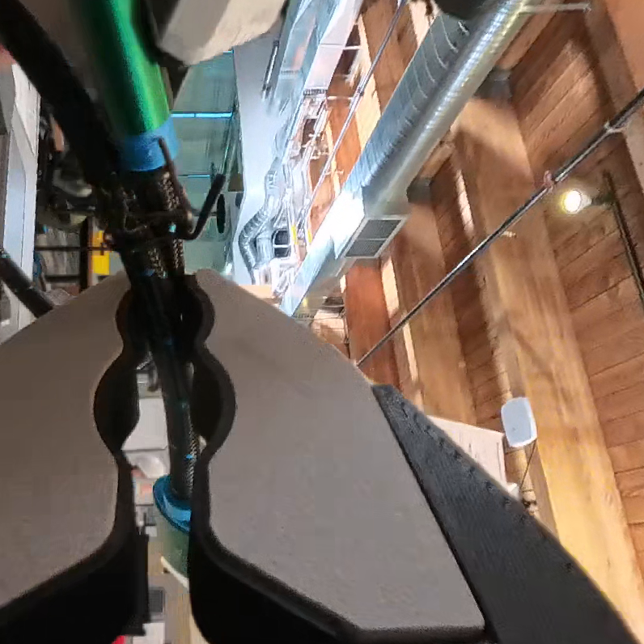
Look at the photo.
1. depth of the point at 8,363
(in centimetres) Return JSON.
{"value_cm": 9.1}
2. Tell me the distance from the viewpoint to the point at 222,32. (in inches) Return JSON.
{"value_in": 3.6}
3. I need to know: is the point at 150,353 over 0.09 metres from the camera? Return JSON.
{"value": true}
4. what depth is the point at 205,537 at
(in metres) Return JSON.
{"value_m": 0.072}
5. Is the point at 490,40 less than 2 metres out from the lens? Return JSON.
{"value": false}
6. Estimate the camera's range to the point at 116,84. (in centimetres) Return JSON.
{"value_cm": 9.1}
